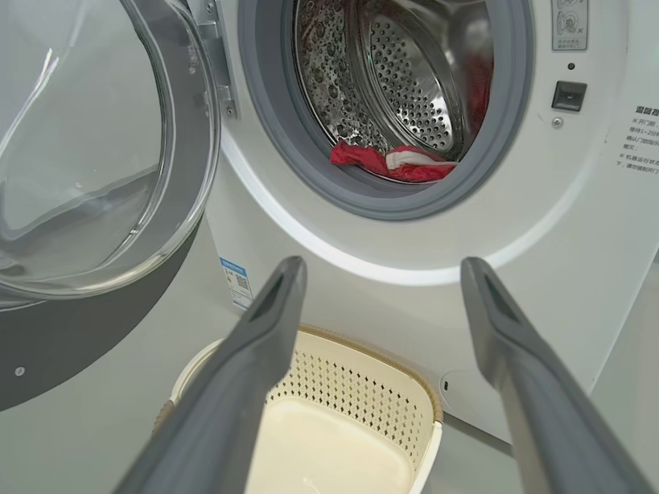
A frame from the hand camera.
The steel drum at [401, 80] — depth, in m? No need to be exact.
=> 0.71 m
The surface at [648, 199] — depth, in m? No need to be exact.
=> 0.26 m
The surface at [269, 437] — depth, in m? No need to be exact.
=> 0.55 m
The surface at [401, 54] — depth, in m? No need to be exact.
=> 0.69 m
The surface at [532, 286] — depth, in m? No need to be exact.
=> 0.35 m
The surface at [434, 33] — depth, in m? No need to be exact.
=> 0.65 m
